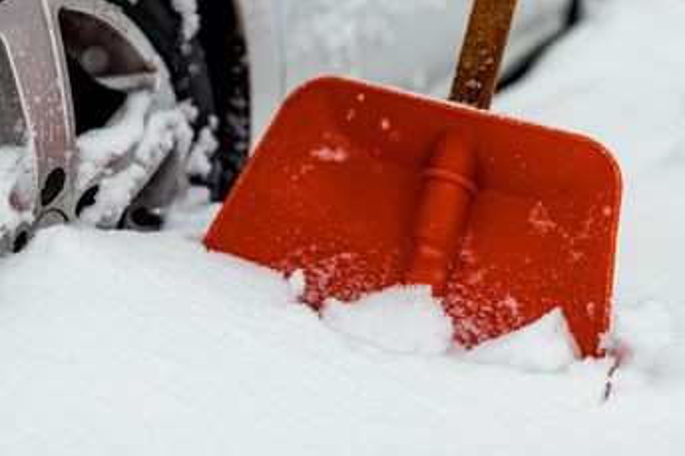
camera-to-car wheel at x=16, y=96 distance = 1.45 meters
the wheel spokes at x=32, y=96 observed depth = 1.46 meters
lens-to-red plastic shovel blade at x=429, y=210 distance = 1.59 meters
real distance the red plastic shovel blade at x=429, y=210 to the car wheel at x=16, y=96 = 0.47 meters
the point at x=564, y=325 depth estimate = 1.50 meters
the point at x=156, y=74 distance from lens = 1.63 meters
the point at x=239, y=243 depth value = 1.61 meters
